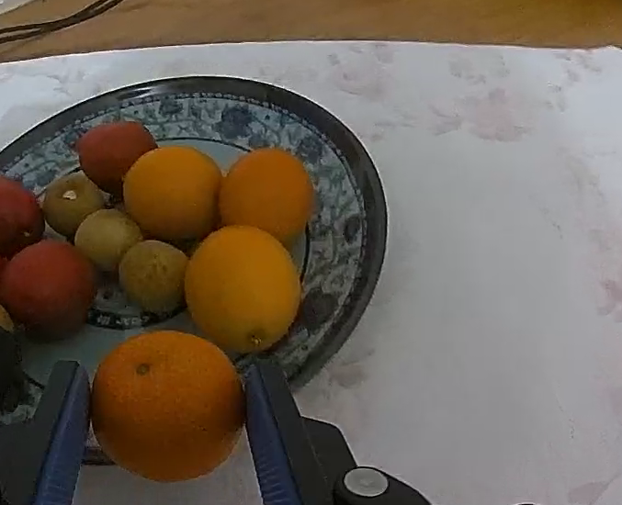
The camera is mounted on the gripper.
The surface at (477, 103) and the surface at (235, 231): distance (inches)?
5.7 in

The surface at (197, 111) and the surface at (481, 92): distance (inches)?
5.2 in

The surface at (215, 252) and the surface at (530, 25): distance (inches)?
9.9 in

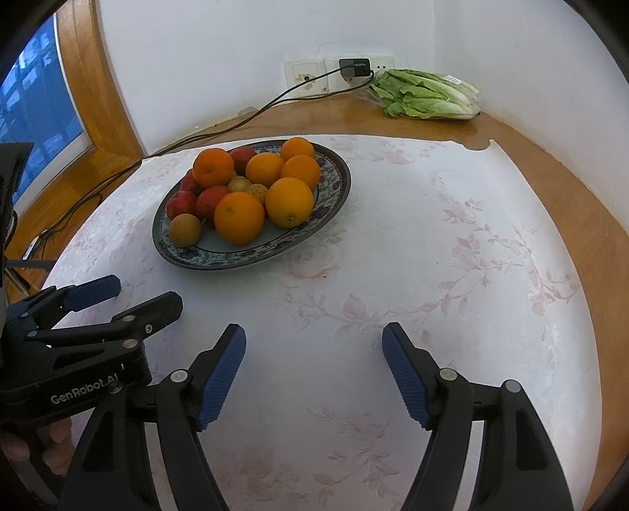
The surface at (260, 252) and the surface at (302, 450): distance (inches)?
4.7 in

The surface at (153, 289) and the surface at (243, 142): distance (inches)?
10.1 in

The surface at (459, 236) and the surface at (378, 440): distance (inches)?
5.7 in

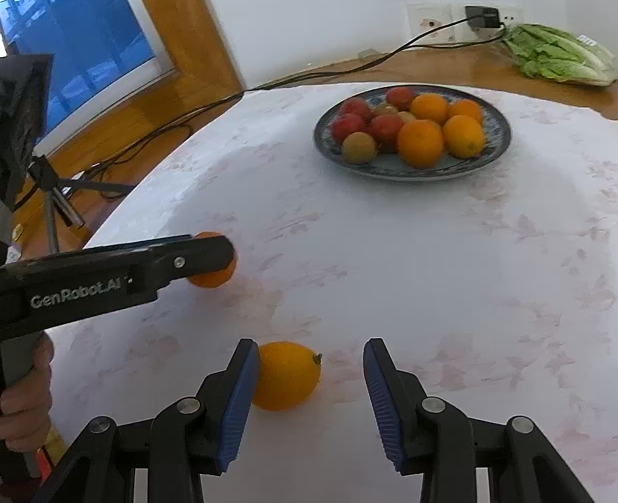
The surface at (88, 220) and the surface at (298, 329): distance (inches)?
16.0 in

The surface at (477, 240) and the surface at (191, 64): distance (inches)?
20.9 in

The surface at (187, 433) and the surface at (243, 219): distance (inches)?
7.5 in

